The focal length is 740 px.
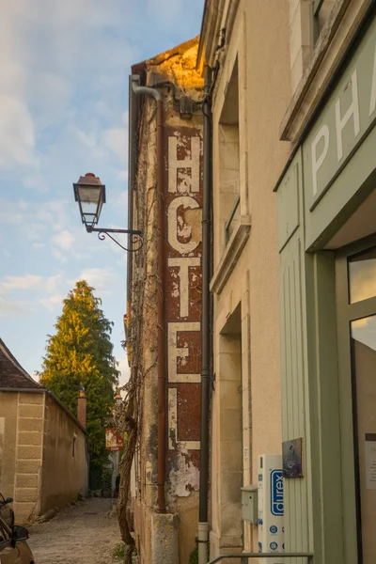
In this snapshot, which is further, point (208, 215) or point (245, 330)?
point (208, 215)

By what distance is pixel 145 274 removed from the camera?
10.1 meters

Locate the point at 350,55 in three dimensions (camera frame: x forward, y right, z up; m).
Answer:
(3.41, 0.75, 1.04)

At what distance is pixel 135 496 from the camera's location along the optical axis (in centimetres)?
1349

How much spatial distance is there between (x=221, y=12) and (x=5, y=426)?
39.9ft

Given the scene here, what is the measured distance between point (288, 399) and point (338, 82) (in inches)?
72.0

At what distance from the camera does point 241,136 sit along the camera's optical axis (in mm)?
6898

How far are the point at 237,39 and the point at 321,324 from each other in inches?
171

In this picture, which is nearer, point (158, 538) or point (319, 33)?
point (319, 33)

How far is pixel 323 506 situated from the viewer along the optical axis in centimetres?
381

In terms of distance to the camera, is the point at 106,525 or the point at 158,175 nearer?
the point at 158,175

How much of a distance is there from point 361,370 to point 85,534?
42.0 feet

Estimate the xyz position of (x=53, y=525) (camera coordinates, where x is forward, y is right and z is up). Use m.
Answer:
(17.00, -3.10, -5.61)

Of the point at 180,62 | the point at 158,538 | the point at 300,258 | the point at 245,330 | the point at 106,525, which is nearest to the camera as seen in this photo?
the point at 300,258

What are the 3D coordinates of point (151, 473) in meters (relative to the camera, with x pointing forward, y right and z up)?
(9.12, -0.45, -2.36)

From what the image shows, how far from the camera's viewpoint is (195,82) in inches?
406

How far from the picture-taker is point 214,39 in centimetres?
909

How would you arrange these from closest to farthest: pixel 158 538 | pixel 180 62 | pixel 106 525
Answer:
pixel 158 538 < pixel 180 62 < pixel 106 525

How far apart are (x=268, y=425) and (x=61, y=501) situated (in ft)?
59.0

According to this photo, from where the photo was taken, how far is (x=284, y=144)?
5.16 m

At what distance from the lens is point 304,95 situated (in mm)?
4105

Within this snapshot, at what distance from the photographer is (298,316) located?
13.6 feet

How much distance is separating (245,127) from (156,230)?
3356 millimetres
